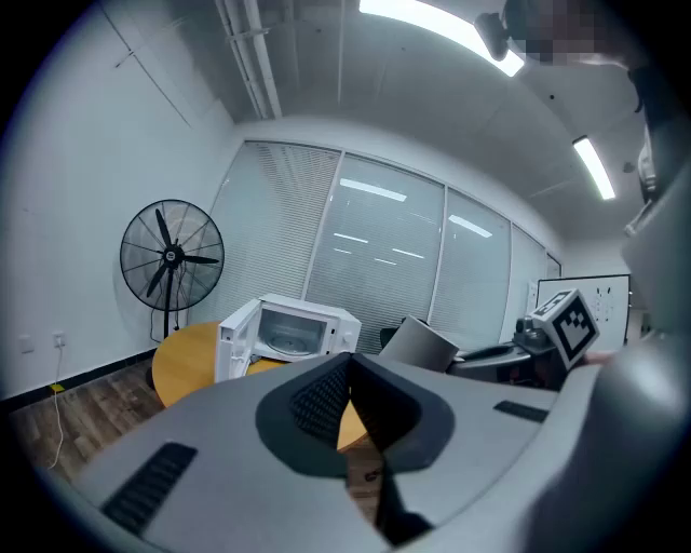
Let me check the distance from the surface at <469, 313> to the surface at <412, 229>. (Unit: m) 1.00 m
From where this photo was taken, how far away is the surface at <412, 229> in m? 1.37 m
Does the gap between the lens and the surface at <469, 313> exceed 0.9 m? Answer yes or no. Yes
Report the depth value at the surface at <470, 337>. (Unit: m) 1.36 m
What depth does the camera see the surface at <309, 296> at in m? 1.27 m
the depth at the surface at <254, 331> in m? 0.57 m
Is the surface at <201, 271> farther from the camera than the surface at <342, 393>, or is it the other way around? The surface at <201, 271>
